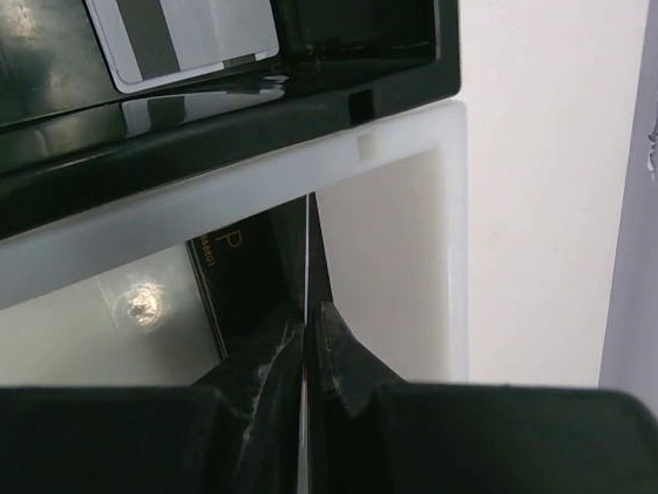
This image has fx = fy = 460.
point (584, 46) camera range (centimeters) = 28.2
less depth (point (448, 105) vs point (90, 258)) = point (90, 258)
point (279, 397) depth from viewpoint (centimeters) = 7.0
farthest of point (148, 101) and point (608, 196) = point (608, 196)
distance from camera to point (545, 62) (centimeters) = 26.5
